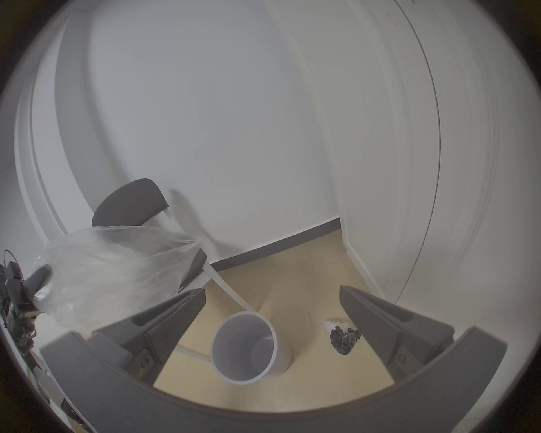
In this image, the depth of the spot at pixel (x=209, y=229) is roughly 83.5 cm.
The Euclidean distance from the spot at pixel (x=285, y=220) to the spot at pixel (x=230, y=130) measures 55.3 cm.
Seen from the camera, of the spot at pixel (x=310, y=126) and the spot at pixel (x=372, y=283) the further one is the spot at pixel (x=310, y=126).
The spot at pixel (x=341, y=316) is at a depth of 48.7 cm.
